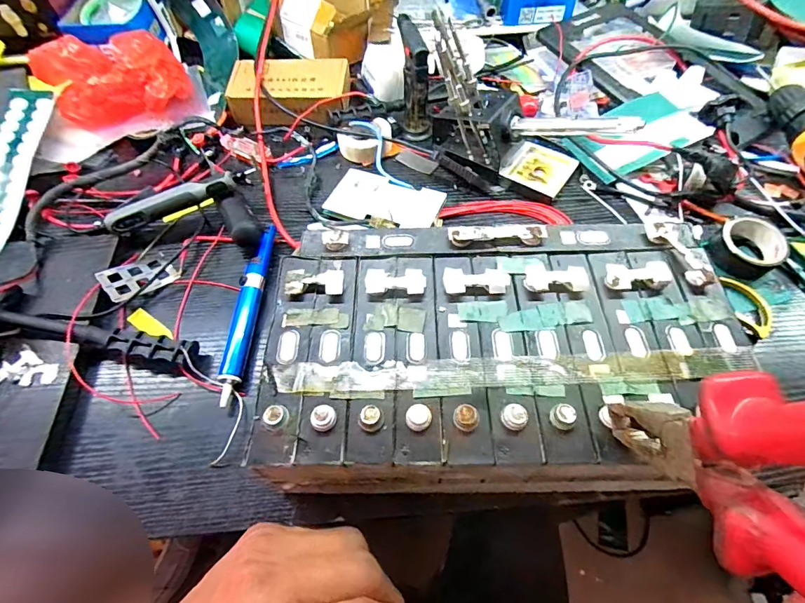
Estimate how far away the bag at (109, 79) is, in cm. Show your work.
Edges: (57, 105), (187, 71)
Actual size ≈ 16.7 cm
Apparent size = √((187 - 57)² + (105 - 71)²) = 134 px
Focal length ≈ 420 px
Depth = focal length × actual size / apparent size = 420 × 16.7 / 134 = 52.3 cm
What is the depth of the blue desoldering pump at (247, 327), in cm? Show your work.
Edges: (268, 226), (222, 408)
Actual size ≈ 17.8 cm
Apparent size = √((268 - 222)² + (408 - 226)²) = 188 px
Depth = focal length × actual size / apparent size = 420 × 17.8 / 188 = 39.8 cm
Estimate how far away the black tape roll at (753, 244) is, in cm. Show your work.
Edges: (706, 246), (789, 247)
Actual size ≈ 8.2 cm
Apparent size = √((789 - 706)² + (247 - 246)²) = 83 px
Depth = focal length × actual size / apparent size = 420 × 8.2 / 83 = 41.5 cm
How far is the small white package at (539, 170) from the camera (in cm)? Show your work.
Edges: (507, 152), (566, 183)
Actual size ≈ 7.7 cm
Apparent size = √((566 - 507)² + (183 - 152)²) = 67 px
Depth = focal length × actual size / apparent size = 420 × 7.7 / 67 = 48.3 cm
